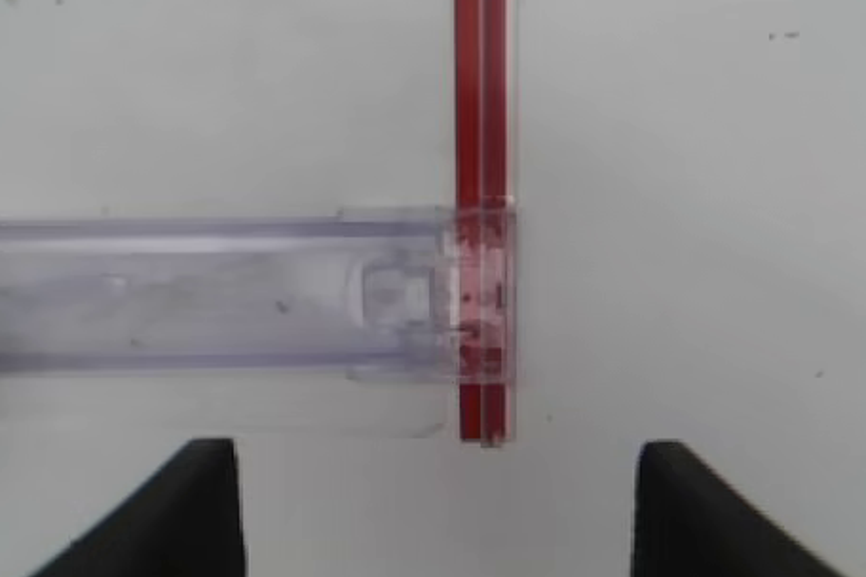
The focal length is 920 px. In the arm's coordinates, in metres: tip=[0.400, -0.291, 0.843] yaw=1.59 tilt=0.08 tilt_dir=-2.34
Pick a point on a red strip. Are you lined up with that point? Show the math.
Red strip: at (479, 192)
Spot straight below the gripper: (457, 293)
Offset right in the image ≈ 0.003 m
Offset up in the image ≈ 0.022 m
Image right, in the arm's axes = (cos(yaw), sin(yaw)) = (cos(1.59), sin(1.59)) = (-0.019, 1.000)
Image up, in the arm's axes = (-sin(yaw), cos(yaw)) = (-1.000, -0.019)
Move = offset right * image right + offset up * image up = 0.003 * (-0.019, 1.000) + 0.022 * (-1.000, -0.019) = (-0.022, 0.003) m
Goal = tip + move = (0.400, -0.291) + (-0.022, 0.003) = (0.378, -0.288) m
Distance to move = sqrt((-0.022)^2 + 0.003^2) = 0.022 m
Lined up (within 0.02 m)? 0.022 >= 0.02, so no
